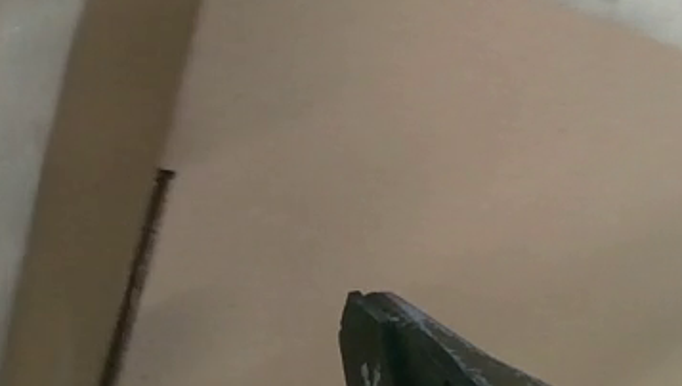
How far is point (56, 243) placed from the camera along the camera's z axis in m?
0.211

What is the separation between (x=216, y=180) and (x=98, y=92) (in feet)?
0.143

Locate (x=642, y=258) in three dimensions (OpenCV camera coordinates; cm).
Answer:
(9.6, 2.1, 29.0)

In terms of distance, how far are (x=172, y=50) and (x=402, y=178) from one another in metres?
0.071

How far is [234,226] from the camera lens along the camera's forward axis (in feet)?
0.623

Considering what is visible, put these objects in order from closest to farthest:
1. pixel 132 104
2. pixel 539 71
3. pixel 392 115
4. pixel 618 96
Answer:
pixel 132 104, pixel 392 115, pixel 539 71, pixel 618 96

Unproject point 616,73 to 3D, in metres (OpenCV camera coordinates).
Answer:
(0.076, -0.034, 0.250)

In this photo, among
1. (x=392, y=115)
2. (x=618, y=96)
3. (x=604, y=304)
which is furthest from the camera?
(x=604, y=304)

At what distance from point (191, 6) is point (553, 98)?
11.3cm

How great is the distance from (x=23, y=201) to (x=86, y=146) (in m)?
0.036

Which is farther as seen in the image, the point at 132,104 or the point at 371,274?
the point at 371,274

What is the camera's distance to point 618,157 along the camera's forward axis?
0.264 meters

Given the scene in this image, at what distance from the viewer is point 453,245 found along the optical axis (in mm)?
235

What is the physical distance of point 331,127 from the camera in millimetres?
196

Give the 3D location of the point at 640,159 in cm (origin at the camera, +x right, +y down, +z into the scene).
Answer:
(9.0, -1.1, 27.1)

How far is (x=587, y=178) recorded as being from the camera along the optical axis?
25.9 centimetres

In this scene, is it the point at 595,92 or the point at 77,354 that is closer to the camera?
the point at 77,354

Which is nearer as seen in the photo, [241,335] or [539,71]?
[241,335]

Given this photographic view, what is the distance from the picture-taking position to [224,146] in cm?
18.1

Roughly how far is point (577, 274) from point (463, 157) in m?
0.071

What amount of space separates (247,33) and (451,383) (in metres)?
0.093

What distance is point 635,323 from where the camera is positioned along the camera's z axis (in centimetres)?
30.1

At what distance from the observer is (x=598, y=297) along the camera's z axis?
0.283 metres
